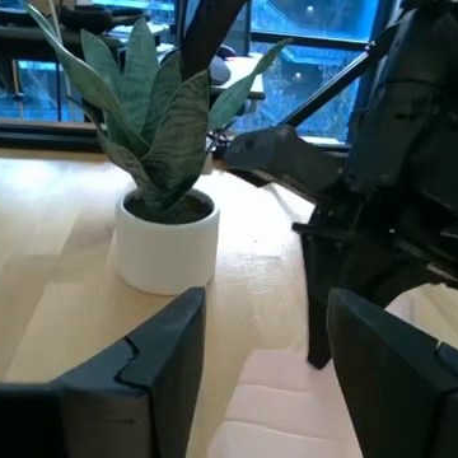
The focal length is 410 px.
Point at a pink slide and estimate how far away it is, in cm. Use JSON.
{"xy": [286, 420], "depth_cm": 28.5}
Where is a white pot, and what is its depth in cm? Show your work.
Location: (166, 252)
Edges: (117, 242), (216, 242)
Size in pixels = 216 - 117 = 99 px
Real size ≈ 9.3 cm
Distance = focal length × real size / size in pixels = 410 × 9.3 / 99 = 38.5 cm
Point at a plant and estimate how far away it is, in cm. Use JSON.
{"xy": [166, 113], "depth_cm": 28.0}
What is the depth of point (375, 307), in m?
0.09
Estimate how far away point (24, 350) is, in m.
0.32
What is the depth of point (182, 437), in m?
0.08
